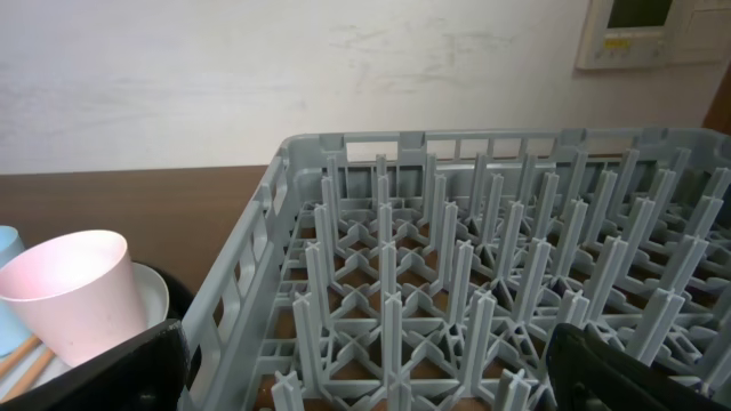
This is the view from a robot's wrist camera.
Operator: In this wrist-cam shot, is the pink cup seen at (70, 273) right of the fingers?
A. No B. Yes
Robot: A
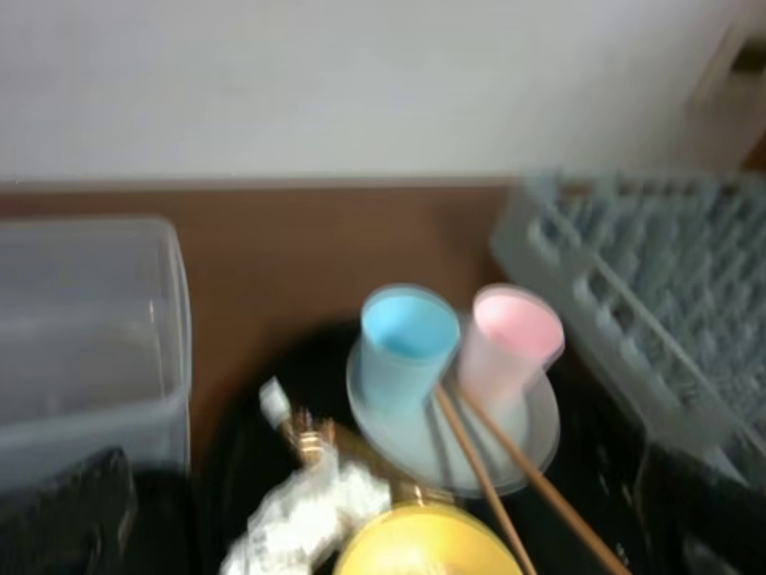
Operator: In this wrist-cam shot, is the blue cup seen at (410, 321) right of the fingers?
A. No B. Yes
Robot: B
